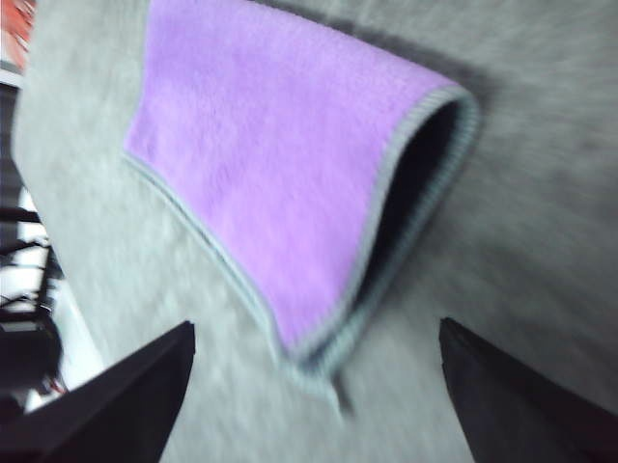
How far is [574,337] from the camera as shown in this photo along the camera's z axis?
0.112 metres

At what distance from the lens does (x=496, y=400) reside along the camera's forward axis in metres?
0.093

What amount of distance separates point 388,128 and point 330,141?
0.103 feet

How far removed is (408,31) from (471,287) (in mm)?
93

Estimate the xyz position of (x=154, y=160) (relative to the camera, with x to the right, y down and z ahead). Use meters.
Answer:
(-0.103, -0.044, 0.277)

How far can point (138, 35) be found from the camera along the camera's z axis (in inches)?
13.31

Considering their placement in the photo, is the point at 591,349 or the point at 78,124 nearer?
the point at 591,349

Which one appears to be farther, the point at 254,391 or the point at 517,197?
the point at 254,391

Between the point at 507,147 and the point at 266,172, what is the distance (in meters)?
0.103

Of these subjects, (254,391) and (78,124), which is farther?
(78,124)

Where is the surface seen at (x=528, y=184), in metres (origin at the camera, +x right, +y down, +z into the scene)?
(0.059, -0.013, 0.123)

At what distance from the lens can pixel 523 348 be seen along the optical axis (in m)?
0.120

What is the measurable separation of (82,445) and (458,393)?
0.085 m

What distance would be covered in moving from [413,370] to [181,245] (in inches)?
6.69

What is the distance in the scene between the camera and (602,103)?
0.112 metres

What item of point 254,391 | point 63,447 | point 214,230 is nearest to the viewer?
point 63,447

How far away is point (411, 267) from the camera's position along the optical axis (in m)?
0.148

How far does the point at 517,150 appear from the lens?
127 mm

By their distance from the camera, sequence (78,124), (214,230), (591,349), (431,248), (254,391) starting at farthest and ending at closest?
1. (78,124)
2. (214,230)
3. (254,391)
4. (431,248)
5. (591,349)

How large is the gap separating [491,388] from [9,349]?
0.434 meters

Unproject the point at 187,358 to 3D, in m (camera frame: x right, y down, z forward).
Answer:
(-0.034, 0.034, 0.116)

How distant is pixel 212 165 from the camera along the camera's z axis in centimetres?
22.9

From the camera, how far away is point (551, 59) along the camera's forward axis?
0.122 meters
